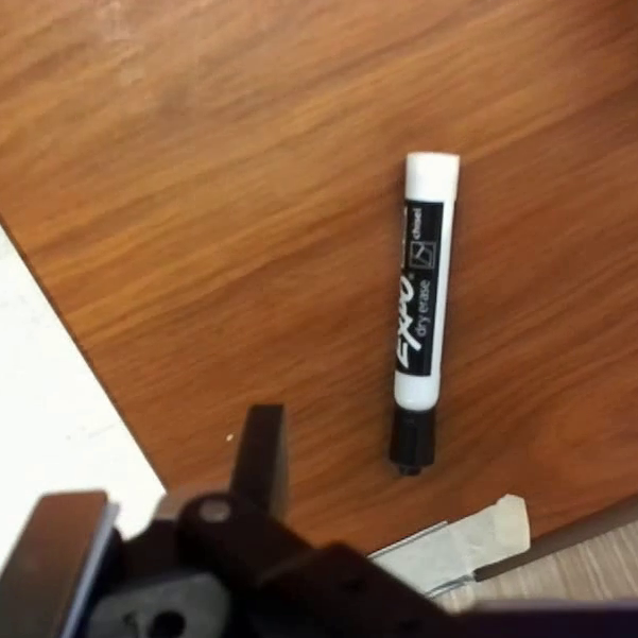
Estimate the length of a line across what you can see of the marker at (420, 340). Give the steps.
Real size ≈ 12.1 cm
Endpoints: (411, 475), (433, 153)
Size in the image = √((433 − 411)² + (475 − 153)²) = 323 px
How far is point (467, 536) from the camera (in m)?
0.314
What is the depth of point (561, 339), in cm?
29.5
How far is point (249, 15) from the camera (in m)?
0.265
